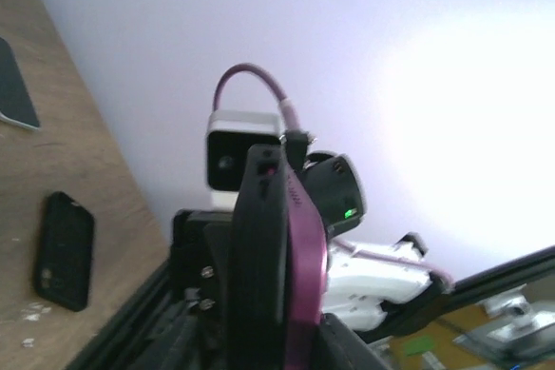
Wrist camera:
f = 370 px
Query: Where does the black phone case @ [64, 261] sit laterally compared with the fingertips?
[A] 23.1 cm left [B] 23.1 cm right
Result: [A]
Query: Question for the scene: gripper goes 10 cm ahead in its facing direction — is the black phone case @ [64, 261] still beyond it?
[A] Yes [B] No
Result: [A]
